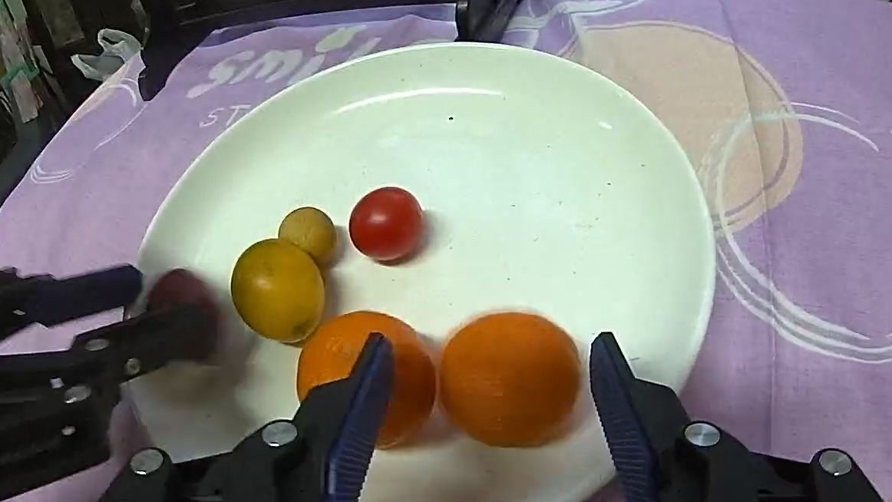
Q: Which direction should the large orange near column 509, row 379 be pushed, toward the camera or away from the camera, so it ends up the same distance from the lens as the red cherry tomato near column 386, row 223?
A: Away from the camera
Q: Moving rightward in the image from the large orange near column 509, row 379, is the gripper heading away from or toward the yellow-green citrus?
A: Away from
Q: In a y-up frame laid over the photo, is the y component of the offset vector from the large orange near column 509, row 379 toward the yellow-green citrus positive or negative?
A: Positive
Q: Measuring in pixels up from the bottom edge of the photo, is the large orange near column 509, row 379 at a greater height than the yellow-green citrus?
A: No
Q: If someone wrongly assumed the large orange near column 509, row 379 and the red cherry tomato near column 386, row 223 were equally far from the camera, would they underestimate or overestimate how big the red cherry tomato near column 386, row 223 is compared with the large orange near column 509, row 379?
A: Underestimate
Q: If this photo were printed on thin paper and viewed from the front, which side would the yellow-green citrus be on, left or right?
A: Left
